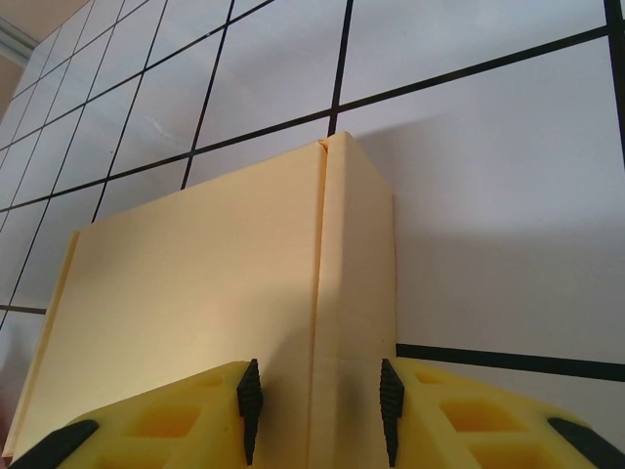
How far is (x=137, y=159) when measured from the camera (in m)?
0.269

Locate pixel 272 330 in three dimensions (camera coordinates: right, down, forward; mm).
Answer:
(-10, 24, 99)

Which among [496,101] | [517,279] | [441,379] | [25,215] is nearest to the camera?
[441,379]

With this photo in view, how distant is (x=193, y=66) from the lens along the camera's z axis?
0.267 metres

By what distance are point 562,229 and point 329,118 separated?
104 millimetres

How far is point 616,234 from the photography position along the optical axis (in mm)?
99

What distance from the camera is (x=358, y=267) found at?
0.344ft

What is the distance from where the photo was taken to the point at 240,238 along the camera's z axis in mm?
117

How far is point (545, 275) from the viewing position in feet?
0.344

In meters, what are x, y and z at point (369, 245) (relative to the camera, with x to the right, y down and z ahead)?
(0.017, 0.002, 0.113)

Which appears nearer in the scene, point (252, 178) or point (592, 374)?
point (592, 374)

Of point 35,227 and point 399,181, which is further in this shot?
point 35,227

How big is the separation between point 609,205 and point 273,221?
0.091 meters

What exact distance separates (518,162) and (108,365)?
0.153 m

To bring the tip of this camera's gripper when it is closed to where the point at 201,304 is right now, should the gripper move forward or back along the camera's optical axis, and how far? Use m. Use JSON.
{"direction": "forward", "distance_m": 0.024}

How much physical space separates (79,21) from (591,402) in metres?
0.631

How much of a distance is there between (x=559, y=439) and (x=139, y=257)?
0.138m

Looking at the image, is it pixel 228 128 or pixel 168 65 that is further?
pixel 168 65

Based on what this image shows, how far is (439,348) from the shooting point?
114 millimetres

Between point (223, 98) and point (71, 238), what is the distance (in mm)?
115

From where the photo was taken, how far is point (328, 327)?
9.2cm

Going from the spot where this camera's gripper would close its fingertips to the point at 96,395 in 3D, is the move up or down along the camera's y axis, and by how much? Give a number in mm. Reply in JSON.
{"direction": "down", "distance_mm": 20}

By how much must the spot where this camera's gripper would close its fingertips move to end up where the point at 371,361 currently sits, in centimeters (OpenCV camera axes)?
(1.4, -0.2, 1.0)

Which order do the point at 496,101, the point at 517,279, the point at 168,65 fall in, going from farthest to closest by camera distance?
the point at 168,65 > the point at 496,101 > the point at 517,279

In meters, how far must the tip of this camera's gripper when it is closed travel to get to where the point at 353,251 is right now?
0.034

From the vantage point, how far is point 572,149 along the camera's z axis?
111 mm

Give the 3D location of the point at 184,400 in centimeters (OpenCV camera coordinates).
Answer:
(-2.4, 3.0, 7.0)
